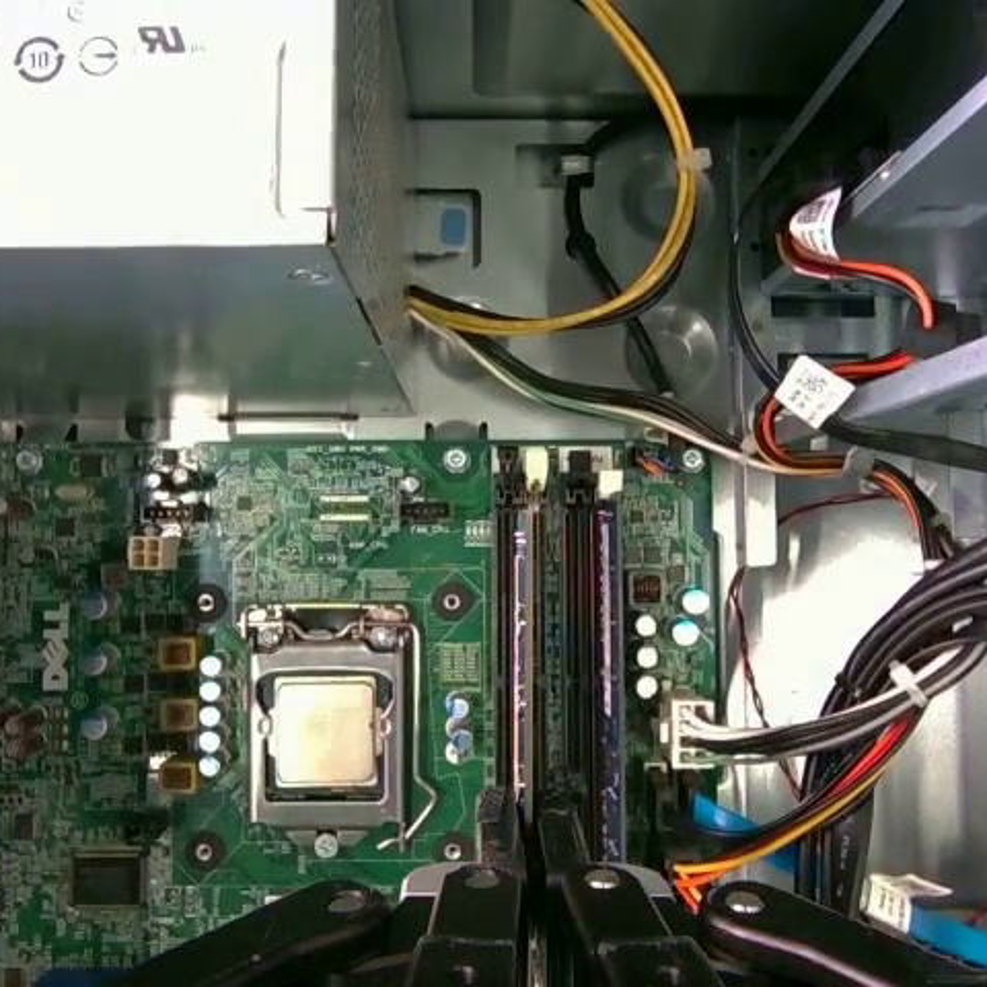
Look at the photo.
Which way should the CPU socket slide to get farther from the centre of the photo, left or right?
left

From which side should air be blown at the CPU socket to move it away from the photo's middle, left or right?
right

